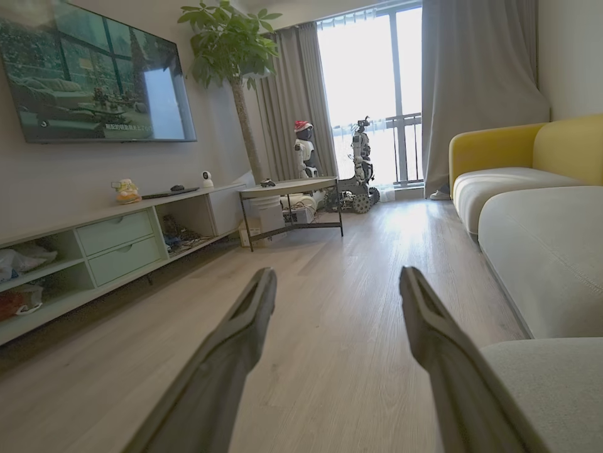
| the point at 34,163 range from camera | 63in |
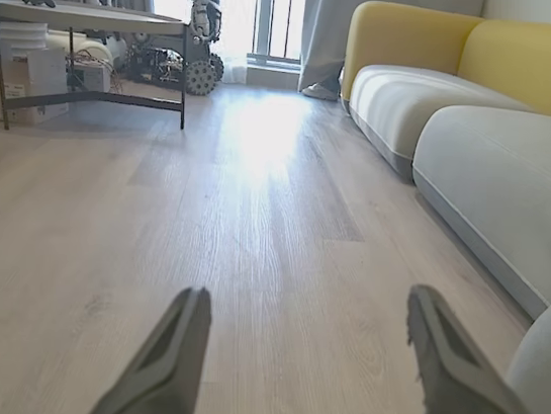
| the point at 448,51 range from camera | 108in |
